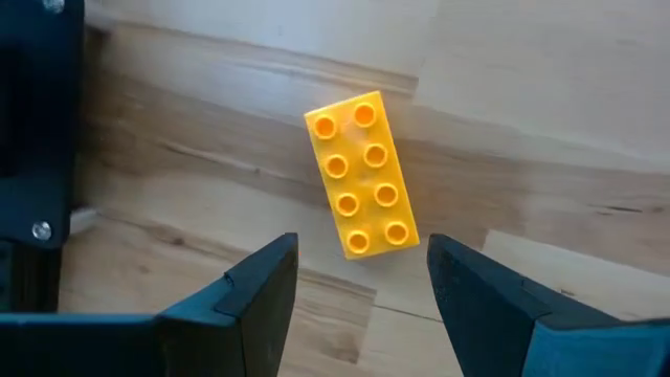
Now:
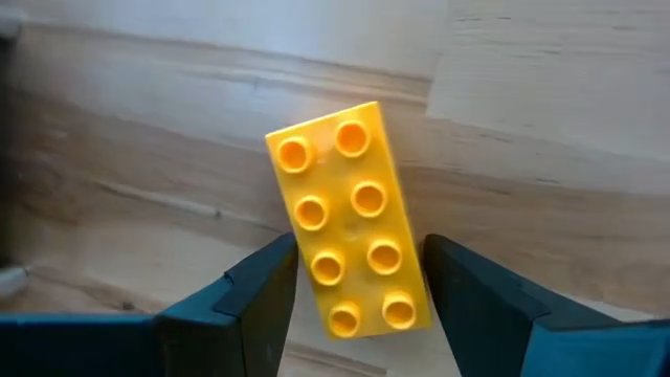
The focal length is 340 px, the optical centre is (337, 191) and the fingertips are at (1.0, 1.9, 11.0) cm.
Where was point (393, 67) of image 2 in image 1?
[389, 68]
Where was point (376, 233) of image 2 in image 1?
[380, 178]
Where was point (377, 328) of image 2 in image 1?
[380, 246]
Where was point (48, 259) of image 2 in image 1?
[115, 203]
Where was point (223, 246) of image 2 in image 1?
[259, 195]
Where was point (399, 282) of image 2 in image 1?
[396, 212]
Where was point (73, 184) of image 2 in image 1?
[144, 144]
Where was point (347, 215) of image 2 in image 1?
[360, 167]
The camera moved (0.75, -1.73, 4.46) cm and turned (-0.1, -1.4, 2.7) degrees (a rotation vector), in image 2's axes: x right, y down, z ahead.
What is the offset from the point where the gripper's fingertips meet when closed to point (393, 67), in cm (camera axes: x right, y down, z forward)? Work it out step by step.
In image 1: (389, 68)
Lens distortion: small
Corrected for the turn = (389, 68) rotated by (0.1, 1.4, -2.7) degrees = (392, 64)
Disparity in y = 64 - 67 = -3 px, too small to triangulate
Estimated depth ≈ 10.1 cm
Right of the camera = (x - centre x) · depth / focal length = (393 - 337) · 10.1 / 340 = 1.7 cm
Down from the camera = (y - centre y) · depth / focal length = (67 - 191) · 10.1 / 340 = -3.7 cm
Offset = (right, down, depth) - fingertips = (1.7, -3.7, 10.1) - (1.0, 1.9, 11.0) = (0.7, -5.6, -0.9) cm
Between the fingers? no
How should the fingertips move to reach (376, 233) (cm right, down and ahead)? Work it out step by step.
In image 1: (380, 178)
Lens distortion: small
Corrected for the turn = (380, 178) rotated by (0.1, 1.4, -2.7) degrees = (388, 175)
Disparity in y = 175 - 233 = -58 px
Pixels from centre = 175 - 191 = -16 px
Depth = (focal length · move down - pixels from centre · move ahead) / disparity = (340 · (-1.73) - (-16) · 4.46) / (-58) = (-588.2 - (-71.36)) / (-58) = -516.84 / (-58) = 8.9 cm
Right of the camera = (x - centre x) · depth / focal length = (376 - 337) · 8.9 / 340 = 1.0 cm
Down from the camera = (y - centre y) · depth / focal length = (233 - 191) · 8.9 / 340 = 1.1 cm
Offset = (right, down, depth) - fingertips = (1.0, 1.1, 8.9) - (1.0, 1.9, 11.0) = (0.0, -0.8, -2.1) cm
Between the fingers? maybe
